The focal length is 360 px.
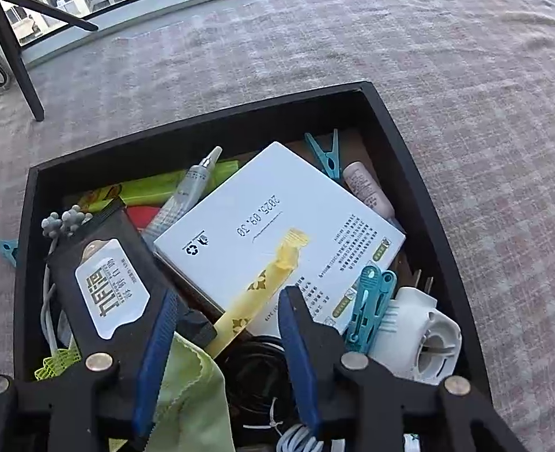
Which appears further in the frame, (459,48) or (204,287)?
(459,48)

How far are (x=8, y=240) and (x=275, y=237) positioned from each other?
304 millimetres

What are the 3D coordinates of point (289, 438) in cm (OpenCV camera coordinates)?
(1.2, 13.6, 19.8)

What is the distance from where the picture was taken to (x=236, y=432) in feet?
0.68

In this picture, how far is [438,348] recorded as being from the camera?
205 mm

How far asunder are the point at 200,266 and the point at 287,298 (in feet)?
0.38

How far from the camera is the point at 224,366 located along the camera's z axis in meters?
0.19

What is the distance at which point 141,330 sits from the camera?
0.290 feet

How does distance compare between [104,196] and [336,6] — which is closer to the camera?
[104,196]

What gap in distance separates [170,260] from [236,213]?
0.178 feet

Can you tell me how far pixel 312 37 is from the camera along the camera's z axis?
401mm

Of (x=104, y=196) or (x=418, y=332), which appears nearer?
(x=418, y=332)

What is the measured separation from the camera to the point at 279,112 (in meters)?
0.30

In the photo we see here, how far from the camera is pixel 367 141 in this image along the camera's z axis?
12.33 inches

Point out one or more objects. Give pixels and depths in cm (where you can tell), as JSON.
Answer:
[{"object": "flat white cardboard box", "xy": [277, 234]}, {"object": "teal plastic clothespin", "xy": [366, 303], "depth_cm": 20.6}, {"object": "coiled black cable", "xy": [254, 372]}]

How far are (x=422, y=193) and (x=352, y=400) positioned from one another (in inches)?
8.24

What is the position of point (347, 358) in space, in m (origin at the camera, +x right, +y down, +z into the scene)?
(0.018, 0.033, 0.082)

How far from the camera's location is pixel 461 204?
0.30 m
